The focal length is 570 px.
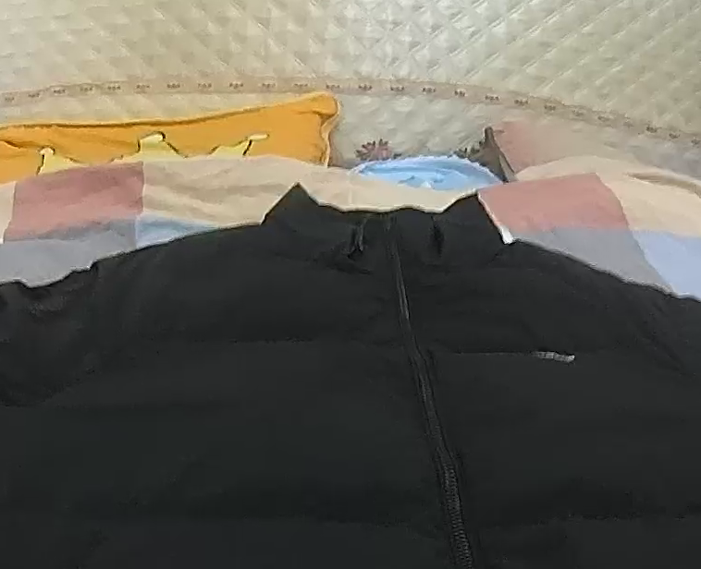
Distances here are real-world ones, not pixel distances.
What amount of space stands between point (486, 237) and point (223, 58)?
2.138 ft

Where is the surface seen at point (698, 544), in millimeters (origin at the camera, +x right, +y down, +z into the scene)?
(184, 120, 232)

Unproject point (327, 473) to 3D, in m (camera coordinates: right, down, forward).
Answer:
(-0.010, 0.088, 0.257)

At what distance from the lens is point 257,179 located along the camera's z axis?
67.7cm

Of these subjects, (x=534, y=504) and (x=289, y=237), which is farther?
(x=289, y=237)

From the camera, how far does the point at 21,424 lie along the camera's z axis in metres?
0.279

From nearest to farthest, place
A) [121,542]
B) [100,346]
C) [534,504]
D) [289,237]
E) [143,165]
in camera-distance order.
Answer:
[121,542] < [534,504] < [100,346] < [289,237] < [143,165]

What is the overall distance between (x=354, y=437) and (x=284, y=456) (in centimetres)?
3.9

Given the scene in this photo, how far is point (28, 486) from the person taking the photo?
0.236 m

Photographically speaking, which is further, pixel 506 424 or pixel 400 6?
pixel 400 6

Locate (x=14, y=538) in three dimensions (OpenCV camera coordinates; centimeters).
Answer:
(-15.3, 10.7, 20.6)

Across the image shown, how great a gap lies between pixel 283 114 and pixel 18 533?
757mm

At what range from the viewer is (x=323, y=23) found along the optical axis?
91.6 centimetres

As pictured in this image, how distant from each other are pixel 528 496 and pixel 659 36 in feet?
3.341

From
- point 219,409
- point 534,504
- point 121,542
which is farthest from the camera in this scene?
point 219,409

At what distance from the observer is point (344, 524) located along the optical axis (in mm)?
230

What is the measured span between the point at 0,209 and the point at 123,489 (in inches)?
22.20

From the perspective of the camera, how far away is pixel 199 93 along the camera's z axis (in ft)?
3.102

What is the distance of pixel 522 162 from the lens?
0.869 metres

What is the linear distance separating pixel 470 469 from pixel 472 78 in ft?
2.769

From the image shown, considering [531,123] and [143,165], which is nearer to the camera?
[143,165]

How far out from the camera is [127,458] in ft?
0.845

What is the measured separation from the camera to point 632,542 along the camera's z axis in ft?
0.748
